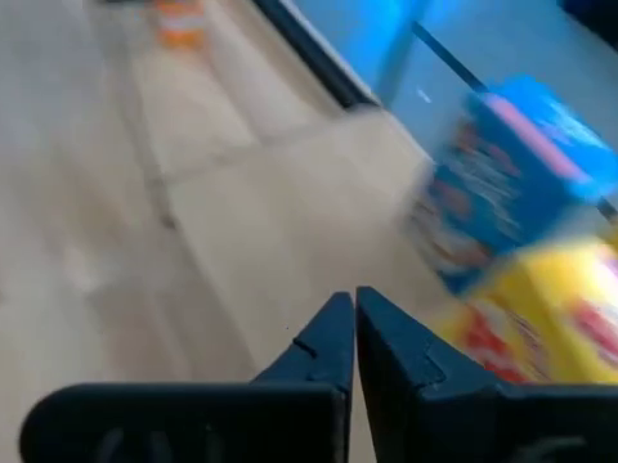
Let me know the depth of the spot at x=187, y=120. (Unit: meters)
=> That's 0.390 meters.
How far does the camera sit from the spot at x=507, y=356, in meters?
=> It's 0.176 meters away.
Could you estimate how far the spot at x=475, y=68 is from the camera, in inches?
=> Estimated at 75.9 inches.
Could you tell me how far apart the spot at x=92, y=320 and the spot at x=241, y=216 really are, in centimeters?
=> Roughly 12.4 centimeters.
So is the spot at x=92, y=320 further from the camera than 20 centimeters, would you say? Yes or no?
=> Yes
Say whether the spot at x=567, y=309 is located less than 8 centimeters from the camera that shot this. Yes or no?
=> No
